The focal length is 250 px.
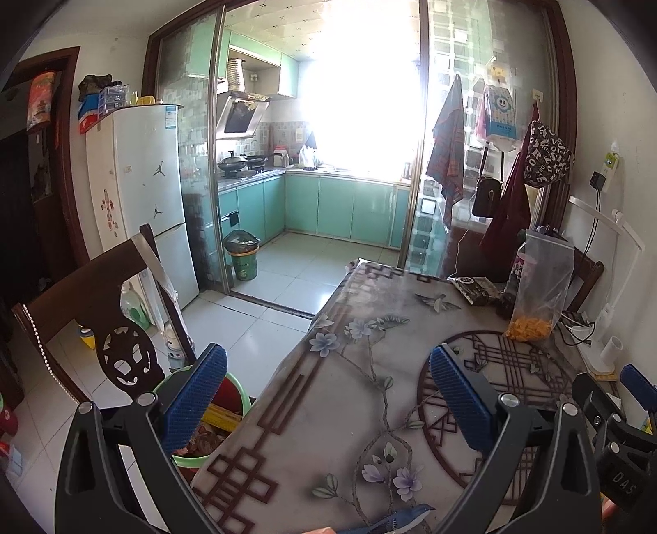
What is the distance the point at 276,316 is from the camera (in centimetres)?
169.6

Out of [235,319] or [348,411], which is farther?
[235,319]

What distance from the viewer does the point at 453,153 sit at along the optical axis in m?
0.89

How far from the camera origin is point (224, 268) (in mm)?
1820

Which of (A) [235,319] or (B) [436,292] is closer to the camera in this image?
(B) [436,292]

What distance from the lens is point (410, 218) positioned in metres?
1.18

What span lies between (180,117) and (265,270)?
1.51 m

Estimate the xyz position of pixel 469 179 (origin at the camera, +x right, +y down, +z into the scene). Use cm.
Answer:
(64.6, -44.6, 96.9)

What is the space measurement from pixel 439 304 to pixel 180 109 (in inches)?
74.68

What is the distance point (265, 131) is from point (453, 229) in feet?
9.40

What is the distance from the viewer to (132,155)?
3.173ft

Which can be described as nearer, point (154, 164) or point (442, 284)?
point (442, 284)

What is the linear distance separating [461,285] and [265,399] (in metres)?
0.60

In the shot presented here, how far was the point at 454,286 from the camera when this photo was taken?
705mm

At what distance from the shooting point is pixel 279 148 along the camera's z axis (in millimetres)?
2992

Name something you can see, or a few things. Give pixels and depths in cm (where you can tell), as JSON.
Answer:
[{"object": "green-rimmed red bin", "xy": [245, 399], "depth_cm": 43.6}, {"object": "table", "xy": [337, 461], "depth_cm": 28.5}, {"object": "dark wooden chair", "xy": [102, 313]}, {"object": "yellow box", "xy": [219, 416], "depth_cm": 46.1}]

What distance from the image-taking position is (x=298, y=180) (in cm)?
270.8

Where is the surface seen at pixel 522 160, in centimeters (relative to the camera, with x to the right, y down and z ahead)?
(80.7, -48.5, 74.2)
